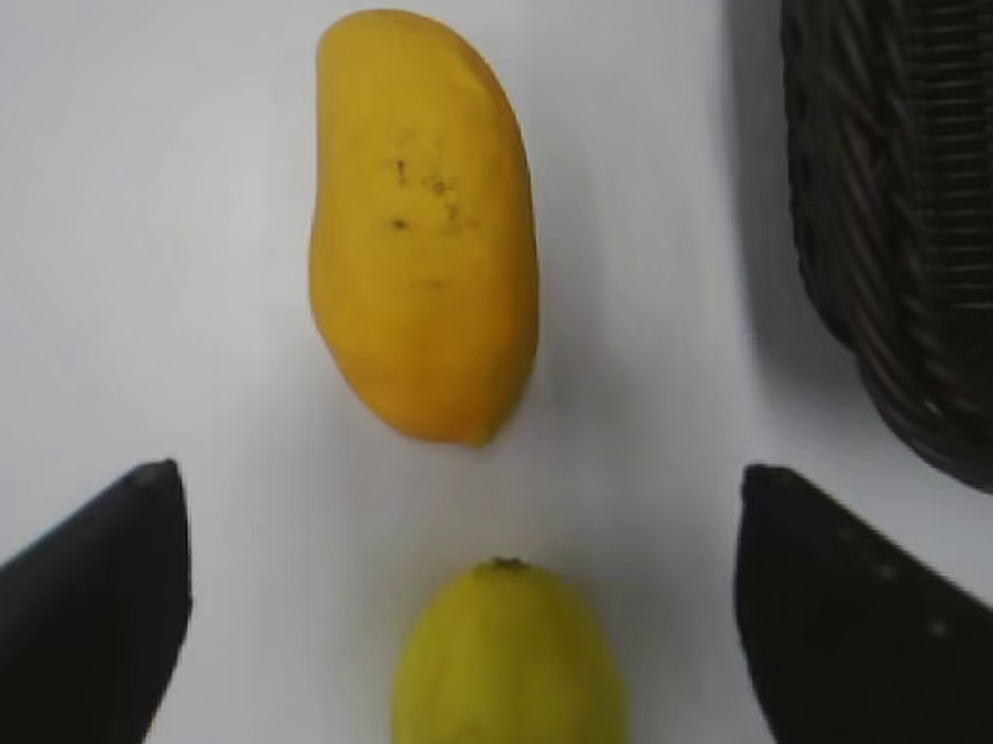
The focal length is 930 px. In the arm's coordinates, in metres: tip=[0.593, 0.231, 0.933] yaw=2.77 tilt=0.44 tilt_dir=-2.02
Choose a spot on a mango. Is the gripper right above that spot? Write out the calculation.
Mango: at (423, 222)
Going straight down, the gripper lands at: (435, 435)
Offset right in the picture ≈ -0.005 m
Offset up in the picture ≈ 0.056 m
Picture right, in the arm's axes = (cos(yaw), sin(yaw)) = (cos(2.77), sin(2.77)) = (-0.932, 0.363)
Picture up, in the arm's axes = (-sin(yaw), cos(yaw)) = (-0.363, -0.932)
Move = offset right · picture right + offset up · picture up = -0.005 · (-0.932, 0.363) + 0.056 · (-0.363, -0.932) = (-0.016, -0.054) m
Target = tip + move = (0.593, 0.231) + (-0.016, -0.054) = (0.577, 0.177) m
Length of the move = √((-0.016)² + (-0.054)²) = 0.056 m
Lined up (within 0.02 m)? 0.056 ≥ 0.02, so no
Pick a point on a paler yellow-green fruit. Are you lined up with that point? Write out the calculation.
Paler yellow-green fruit: at (510, 671)
Going straight down, the gripper lands at: (435, 435)
Offset right in the picture ≈ 0.016 m
Offset up in the picture ≈ -0.047 m
Picture right, in the arm's axes = (cos(yaw), sin(yaw)) = (cos(2.77), sin(2.77)) = (-0.932, 0.363)
Picture up, in the arm's axes = (-sin(yaw), cos(yaw)) = (-0.363, -0.932)
Move = offset right · picture right + offset up · picture up = 0.016 · (-0.932, 0.363) + (-0.047) · (-0.363, -0.932) = (0.002, 0.050) m
Target = tip + move = (0.593, 0.231) + (0.002, 0.050) = (0.595, 0.281) m
Length of the move = √(0.002² + 0.050²) = 0.050 m
Lined up (within 0.02 m)? 0.050 ≥ 0.02, so no
